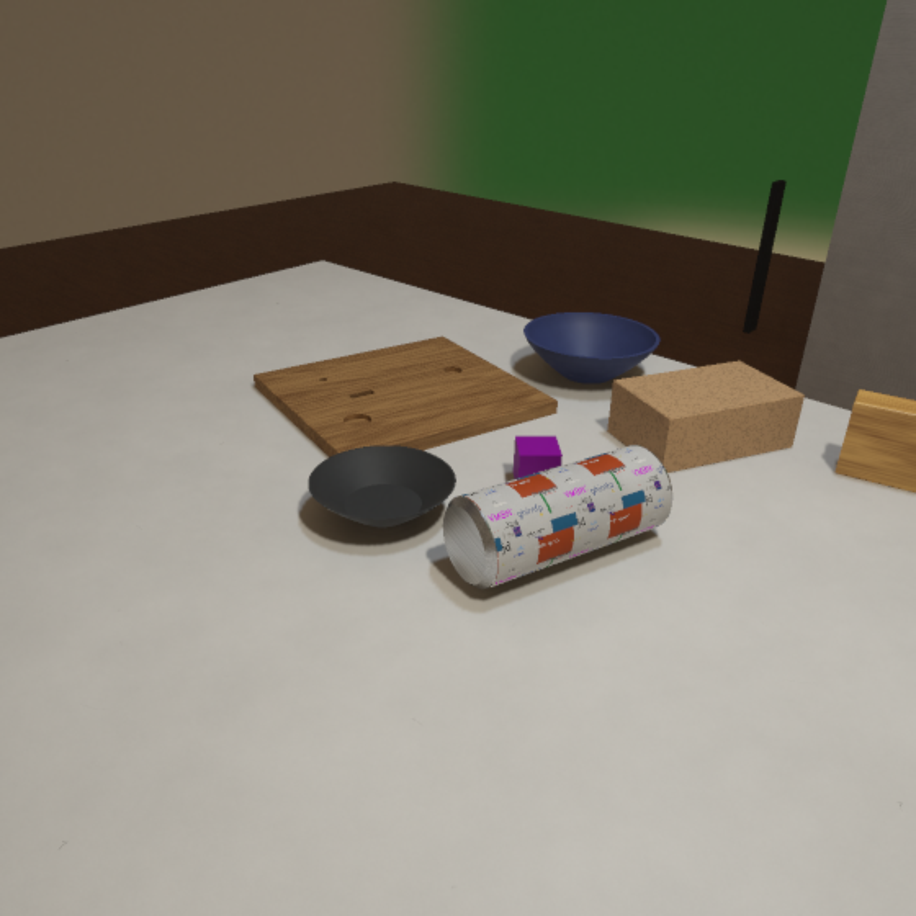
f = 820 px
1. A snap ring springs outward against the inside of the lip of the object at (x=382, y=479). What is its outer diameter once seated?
90 millimeters.
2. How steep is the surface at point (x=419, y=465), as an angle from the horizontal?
42 degrees.
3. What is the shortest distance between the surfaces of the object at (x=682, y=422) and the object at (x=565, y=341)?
48 millimeters.
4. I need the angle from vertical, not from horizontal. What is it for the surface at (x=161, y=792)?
90 degrees.
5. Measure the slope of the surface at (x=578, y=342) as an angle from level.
42 degrees.
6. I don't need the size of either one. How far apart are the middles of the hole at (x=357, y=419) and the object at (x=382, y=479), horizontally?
114 millimeters.
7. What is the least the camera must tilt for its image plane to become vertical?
28 degrees.
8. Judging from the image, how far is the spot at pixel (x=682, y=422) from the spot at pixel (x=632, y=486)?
112 millimeters.
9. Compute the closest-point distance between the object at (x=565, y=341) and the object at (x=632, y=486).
165 millimeters.
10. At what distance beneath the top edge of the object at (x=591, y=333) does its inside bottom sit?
36 millimeters.
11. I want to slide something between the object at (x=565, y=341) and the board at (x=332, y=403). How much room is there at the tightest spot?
29 millimeters.
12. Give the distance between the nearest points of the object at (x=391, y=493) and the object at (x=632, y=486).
18 millimeters.
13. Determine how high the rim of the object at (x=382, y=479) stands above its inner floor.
18 millimeters.
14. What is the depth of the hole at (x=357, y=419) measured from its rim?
4 millimeters.
